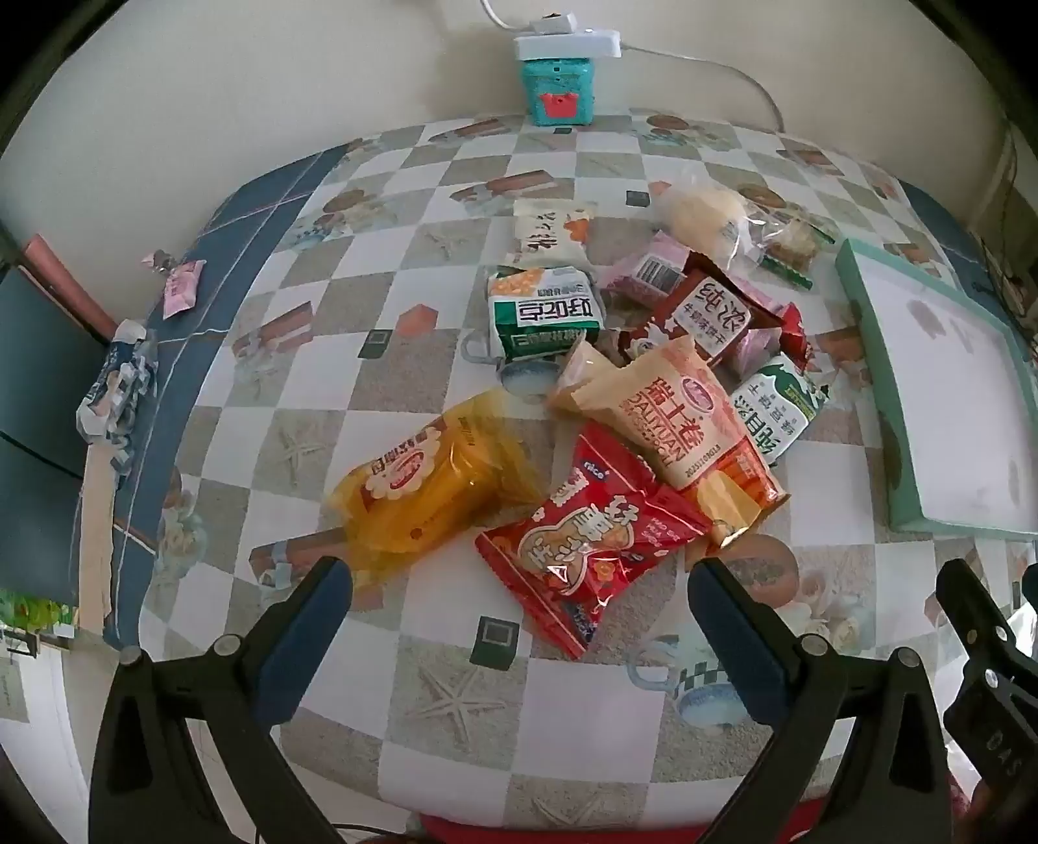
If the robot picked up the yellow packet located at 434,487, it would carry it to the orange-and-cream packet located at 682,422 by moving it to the right in the frame.
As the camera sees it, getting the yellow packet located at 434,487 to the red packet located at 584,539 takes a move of 6 centimetres right, 2 centimetres down and 2 centimetres back.
